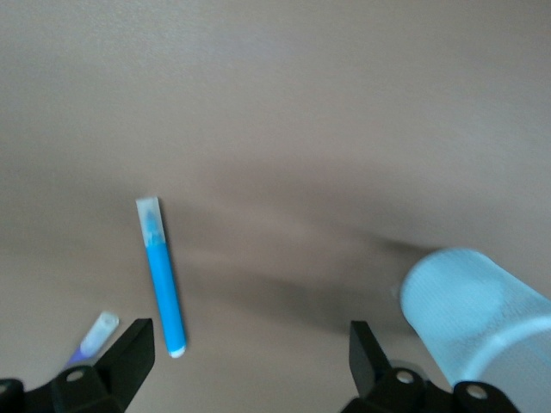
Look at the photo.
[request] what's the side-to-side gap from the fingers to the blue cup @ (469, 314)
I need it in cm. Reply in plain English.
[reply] The left/right gap between the gripper fingers and the blue cup @ (469, 314) measures 12.2 cm right.
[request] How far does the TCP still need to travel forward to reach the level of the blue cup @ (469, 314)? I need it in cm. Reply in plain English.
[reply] The gripper's remaining advance to be level with the blue cup @ (469, 314) is 2.5 cm.
